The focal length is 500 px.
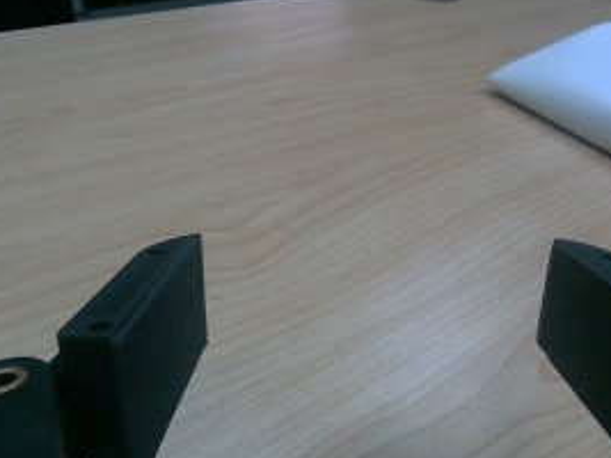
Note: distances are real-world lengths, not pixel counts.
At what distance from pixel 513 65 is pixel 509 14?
0.676 ft

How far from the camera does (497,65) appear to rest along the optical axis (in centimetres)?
36.2

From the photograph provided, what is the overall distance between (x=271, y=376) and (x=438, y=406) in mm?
50

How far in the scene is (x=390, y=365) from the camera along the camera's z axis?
6.04 inches

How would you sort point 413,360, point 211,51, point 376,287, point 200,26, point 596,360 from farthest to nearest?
point 200,26 > point 211,51 > point 376,287 > point 413,360 > point 596,360

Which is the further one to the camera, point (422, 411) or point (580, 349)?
point (422, 411)

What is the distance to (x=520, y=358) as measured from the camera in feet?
0.506

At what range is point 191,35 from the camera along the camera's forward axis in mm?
423

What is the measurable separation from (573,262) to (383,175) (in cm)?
15.8

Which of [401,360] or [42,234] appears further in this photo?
[42,234]

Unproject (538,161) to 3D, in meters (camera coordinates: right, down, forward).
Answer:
(0.120, -0.035, 0.249)

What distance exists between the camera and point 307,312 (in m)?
0.172

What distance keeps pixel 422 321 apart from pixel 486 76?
0.787 ft

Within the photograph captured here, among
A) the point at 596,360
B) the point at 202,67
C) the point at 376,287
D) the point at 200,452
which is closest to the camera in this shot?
the point at 596,360

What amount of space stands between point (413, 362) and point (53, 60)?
0.356 metres

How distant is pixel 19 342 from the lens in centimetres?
16.4

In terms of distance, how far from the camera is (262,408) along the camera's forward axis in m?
0.143

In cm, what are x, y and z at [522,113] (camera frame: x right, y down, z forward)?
(13.2, -7.0, 29.4)

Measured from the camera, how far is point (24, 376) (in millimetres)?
64

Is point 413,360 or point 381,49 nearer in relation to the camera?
point 413,360

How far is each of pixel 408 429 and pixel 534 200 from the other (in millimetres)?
134

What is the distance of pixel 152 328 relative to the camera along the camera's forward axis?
0.075m

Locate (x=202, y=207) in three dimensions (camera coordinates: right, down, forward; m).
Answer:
(-0.045, -0.010, 0.223)
